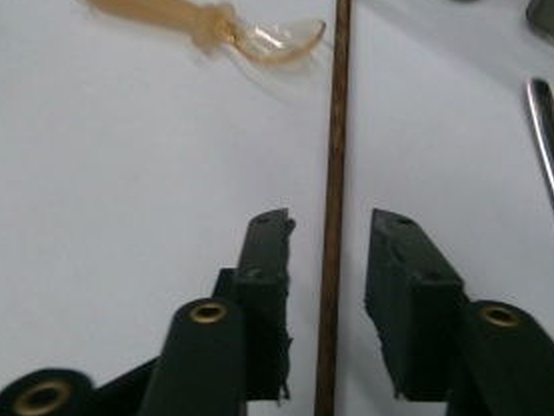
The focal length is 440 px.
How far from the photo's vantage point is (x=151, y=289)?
14.3cm

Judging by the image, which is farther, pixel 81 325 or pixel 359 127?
pixel 359 127

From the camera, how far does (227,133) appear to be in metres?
0.170

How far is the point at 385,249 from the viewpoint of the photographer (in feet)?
0.280

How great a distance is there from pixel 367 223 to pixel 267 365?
7.9 centimetres

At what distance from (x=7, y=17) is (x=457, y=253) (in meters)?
0.239

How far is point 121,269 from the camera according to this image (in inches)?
5.80

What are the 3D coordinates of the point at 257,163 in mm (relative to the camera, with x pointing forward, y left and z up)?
(161, 7, 17)

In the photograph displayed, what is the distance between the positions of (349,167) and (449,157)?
0.036 metres

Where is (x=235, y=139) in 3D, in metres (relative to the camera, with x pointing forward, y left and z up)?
(0.168, 0.016, 0.026)

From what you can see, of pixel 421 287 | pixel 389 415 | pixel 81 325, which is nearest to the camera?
pixel 421 287

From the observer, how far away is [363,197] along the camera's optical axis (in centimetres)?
15.0

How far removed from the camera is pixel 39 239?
0.515ft

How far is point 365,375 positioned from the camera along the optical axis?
12.2 centimetres

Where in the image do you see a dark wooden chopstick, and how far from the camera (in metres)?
[333,173], 0.154 metres

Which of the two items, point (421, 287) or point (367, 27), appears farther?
point (367, 27)

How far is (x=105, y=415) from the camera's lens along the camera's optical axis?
2.41 inches

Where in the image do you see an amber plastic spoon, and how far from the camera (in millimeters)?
(193,19), 189 millimeters

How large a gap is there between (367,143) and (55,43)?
15.6 centimetres
